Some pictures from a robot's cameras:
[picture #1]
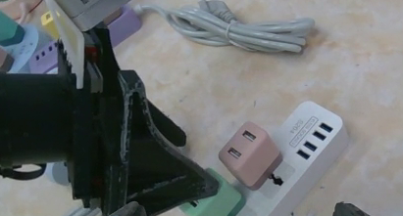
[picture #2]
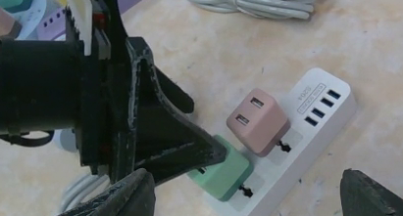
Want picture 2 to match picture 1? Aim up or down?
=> up
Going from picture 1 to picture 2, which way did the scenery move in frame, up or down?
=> up
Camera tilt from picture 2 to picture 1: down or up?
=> up
